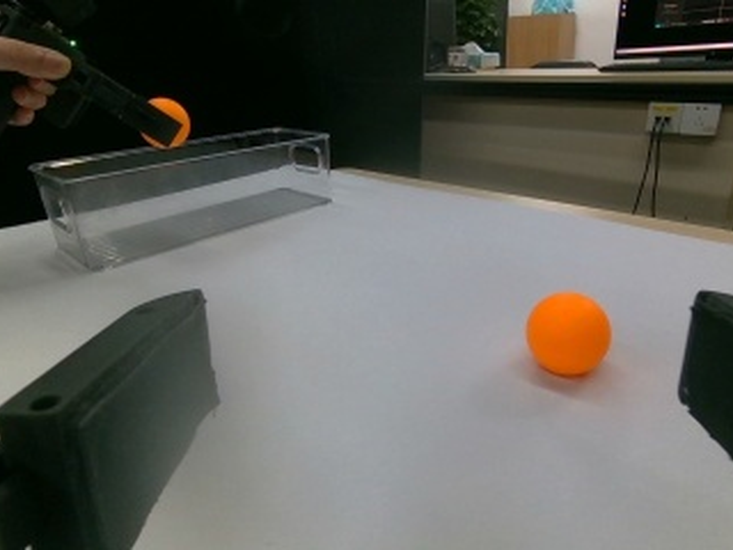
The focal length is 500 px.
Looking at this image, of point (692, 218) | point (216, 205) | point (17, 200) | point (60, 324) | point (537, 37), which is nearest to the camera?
point (60, 324)

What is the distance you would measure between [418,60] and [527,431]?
4.007 feet

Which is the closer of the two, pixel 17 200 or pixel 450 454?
pixel 450 454

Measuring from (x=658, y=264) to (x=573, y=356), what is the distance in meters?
0.177

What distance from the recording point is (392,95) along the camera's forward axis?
4.052 ft

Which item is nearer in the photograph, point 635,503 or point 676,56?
point 635,503

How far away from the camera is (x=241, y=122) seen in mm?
968

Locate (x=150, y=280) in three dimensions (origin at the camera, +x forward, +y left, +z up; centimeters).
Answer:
(38.1, 16.0, -0.4)

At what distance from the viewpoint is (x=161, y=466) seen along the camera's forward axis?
0.256ft

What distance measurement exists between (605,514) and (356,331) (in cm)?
16.3

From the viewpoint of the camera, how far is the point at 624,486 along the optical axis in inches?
6.88

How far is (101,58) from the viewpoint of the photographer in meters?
0.774

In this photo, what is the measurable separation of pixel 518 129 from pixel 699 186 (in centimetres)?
58.2

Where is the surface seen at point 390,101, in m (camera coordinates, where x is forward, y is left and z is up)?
(1.236, -0.062, 0.430)

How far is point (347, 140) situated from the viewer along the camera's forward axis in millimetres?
1175

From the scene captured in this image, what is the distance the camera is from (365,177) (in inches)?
25.77

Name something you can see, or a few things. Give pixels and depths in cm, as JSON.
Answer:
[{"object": "bin", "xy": [184, 191], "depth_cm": 43.0}]

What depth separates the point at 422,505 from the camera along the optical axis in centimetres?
17.7
